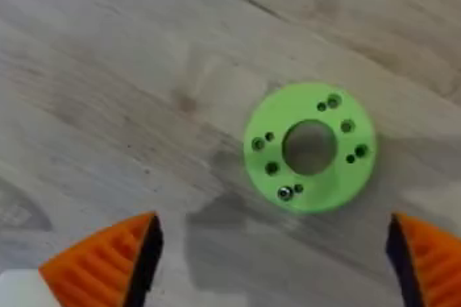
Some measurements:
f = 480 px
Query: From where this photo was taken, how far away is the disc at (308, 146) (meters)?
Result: 0.341
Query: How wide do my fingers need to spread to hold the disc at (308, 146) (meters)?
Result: 0.090
